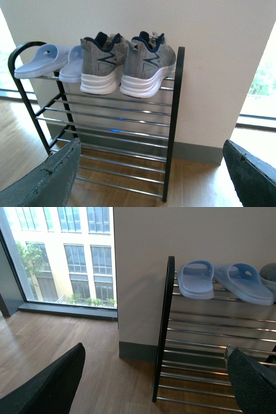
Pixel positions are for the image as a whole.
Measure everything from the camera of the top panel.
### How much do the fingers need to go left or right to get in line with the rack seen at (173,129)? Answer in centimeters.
It's 8.0 cm right.

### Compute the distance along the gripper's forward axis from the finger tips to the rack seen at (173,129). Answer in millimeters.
Approximately 273 mm.

